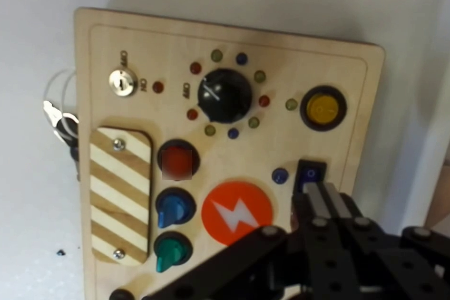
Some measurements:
[INFO] the yellow round button - width: 1.6 centimeters
[INFO] the black dial at (225, 88) width: 2.6 centimeters
